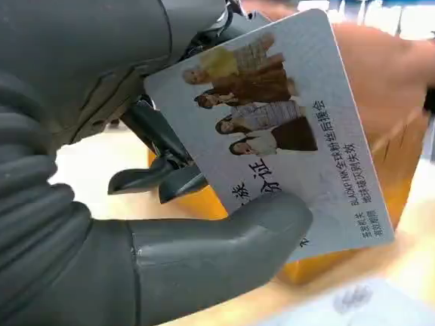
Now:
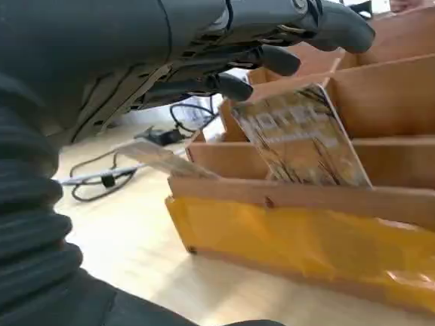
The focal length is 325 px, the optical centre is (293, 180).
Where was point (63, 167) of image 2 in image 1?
hidden
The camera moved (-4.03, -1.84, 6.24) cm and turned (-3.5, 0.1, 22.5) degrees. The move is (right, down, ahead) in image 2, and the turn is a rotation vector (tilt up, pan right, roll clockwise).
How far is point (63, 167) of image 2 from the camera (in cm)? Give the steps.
Match in image 1: hidden, so can't triangulate
Estimated depth ~ 77.3 cm
